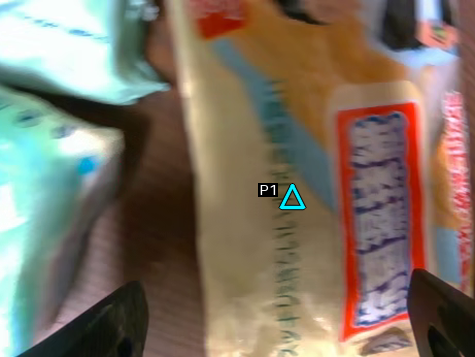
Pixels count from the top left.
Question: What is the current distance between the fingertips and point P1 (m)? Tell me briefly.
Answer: Around 0.03 meters, I'd say.

